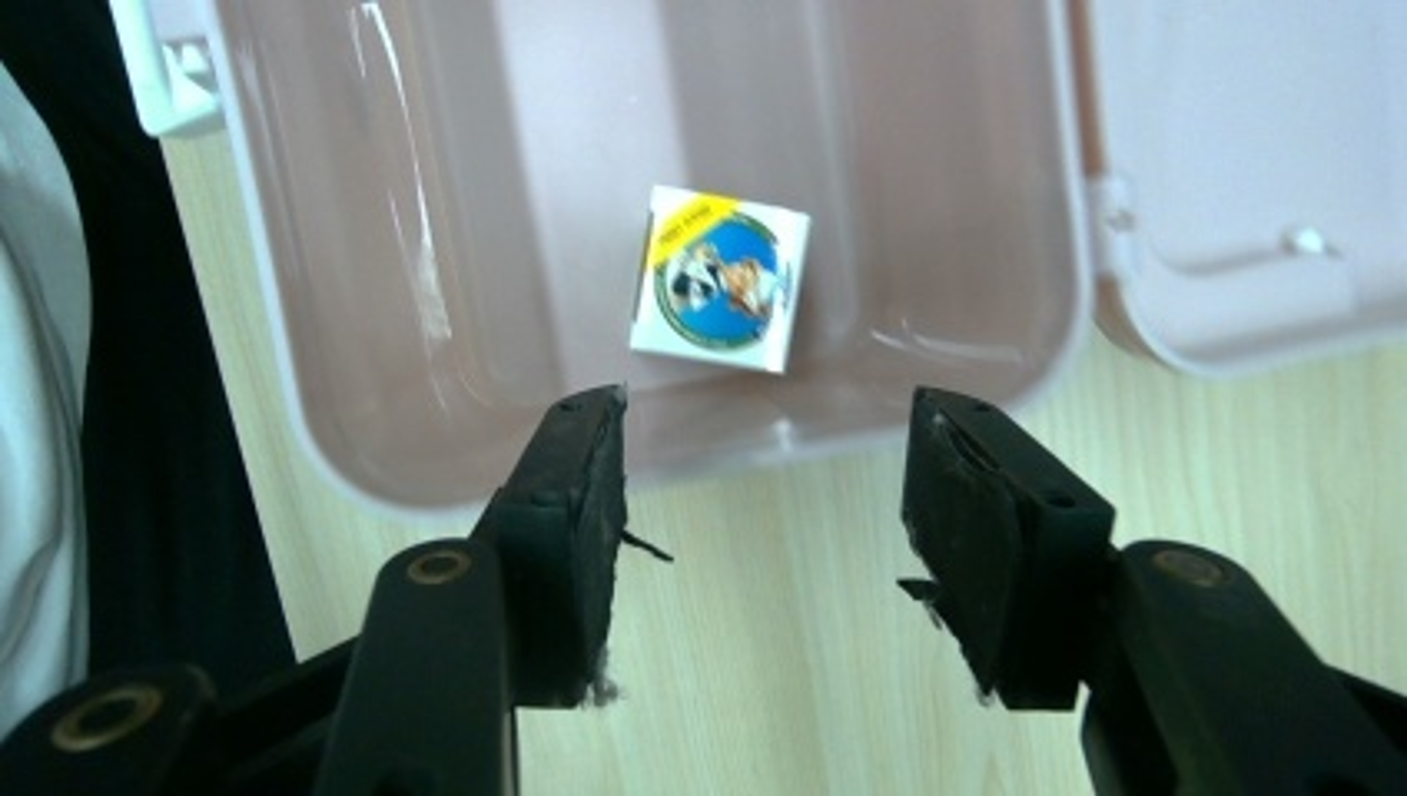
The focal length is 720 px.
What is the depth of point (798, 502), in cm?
27.5
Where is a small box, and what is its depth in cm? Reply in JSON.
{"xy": [725, 243], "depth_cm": 19.9}
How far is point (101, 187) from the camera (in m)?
0.293
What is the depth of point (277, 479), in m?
0.258
